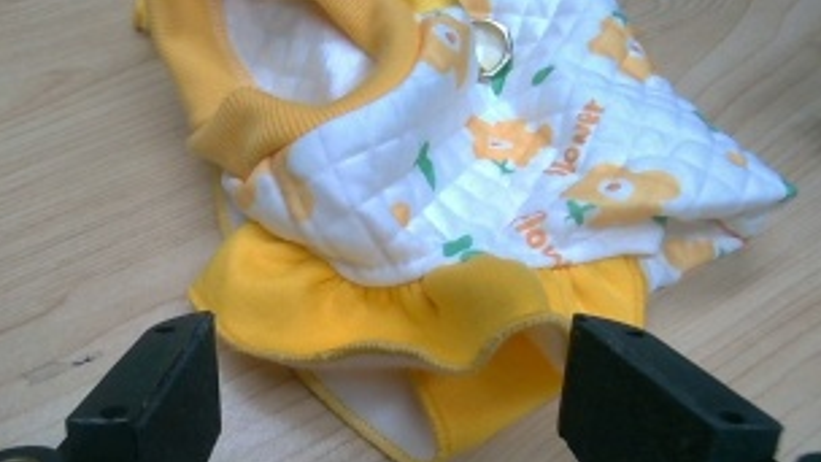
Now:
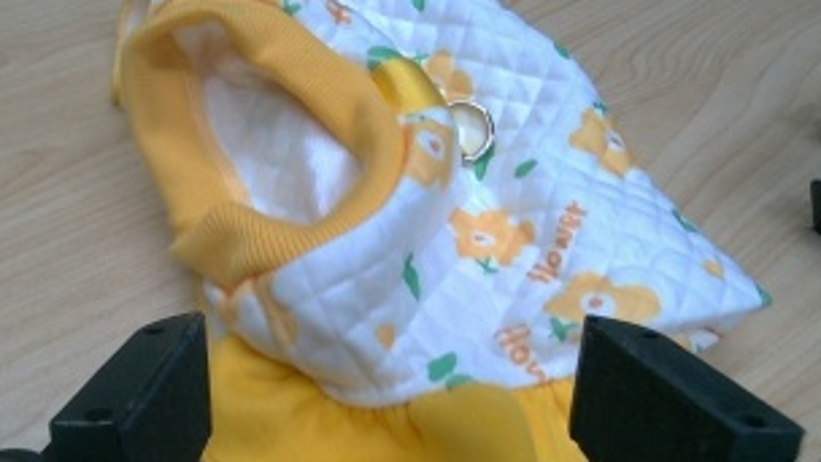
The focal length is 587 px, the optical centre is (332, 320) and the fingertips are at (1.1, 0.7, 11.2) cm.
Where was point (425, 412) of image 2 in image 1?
[439, 280]
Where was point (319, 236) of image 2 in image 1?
[334, 111]
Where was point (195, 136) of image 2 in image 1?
[215, 46]
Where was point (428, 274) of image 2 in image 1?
[443, 169]
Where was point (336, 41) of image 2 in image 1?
out of view
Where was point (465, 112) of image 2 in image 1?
[484, 31]
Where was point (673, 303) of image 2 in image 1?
[693, 188]
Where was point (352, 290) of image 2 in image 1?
[366, 162]
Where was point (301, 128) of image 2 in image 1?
[318, 35]
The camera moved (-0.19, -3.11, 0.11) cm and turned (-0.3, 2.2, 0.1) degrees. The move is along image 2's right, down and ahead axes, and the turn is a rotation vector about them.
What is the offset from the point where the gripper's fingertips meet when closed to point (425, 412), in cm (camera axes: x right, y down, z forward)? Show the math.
Same point in image 1: (439, 280)
Lens distortion: small
With the camera's turn undone = (439, 280) rotated by (0.3, -2.2, -0.1) degrees = (416, 277)
Shift in y = 277 - 412 = -135 px
Pixels from centre = 277 - 320 = -43 px
Depth = (focal length * move down - pixels from centre * move ahead) / shift = (587 * (-3.11) - (-43) * 0.11) / (-135) = (-1825.57 - (-4.73)) / (-135) = -1820.84 / (-135) = 13.5 cm
Right of the camera = (x - centre x) * depth / focal length = (425 - 332) * 13.5 / 587 = 2.1 cm
Down from the camera = (y - centre y) * depth / focal length = (412 - 320) * 13.5 / 587 = 2.1 cm
Offset = (right, down, depth) - fingertips = (2.1, 2.1, 13.5) - (1.1, 0.7, 11.2) = (1.0, 1.4, 2.3) cm
Between the fingers? no
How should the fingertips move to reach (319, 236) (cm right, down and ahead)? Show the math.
Same point in image 1: (334, 111)
Lens distortion: small
With the camera's turn undone = (334, 111) rotated by (0.3, -2.2, -0.1) degrees = (311, 107)
Shift in y = 107 - 236 = -129 px
Pixels from centre = 107 - 320 = -213 px
Depth = (focal length * move down - pixels from centre * move ahead) / shift = (587 * (-3.11) - (-213) * 0.11) / (-129) = (-1825.57 - (-23.43)) / (-129) = -1802.14 / (-129) = 14.0 cm
Right of the camera = (x - centre x) * depth / focal length = (319 - 332) * 14.0 / 587 = -0.3 cm
Down from the camera = (y - centre y) * depth / focal length = (236 - 320) * 14.0 / 587 = -2.0 cm
Offset = (right, down, depth) - fingertips = (-0.3, -2.0, 14.0) - (1.1, 0.7, 11.2) = (-1.4, -2.7, 2.8) cm
Between the fingers? no
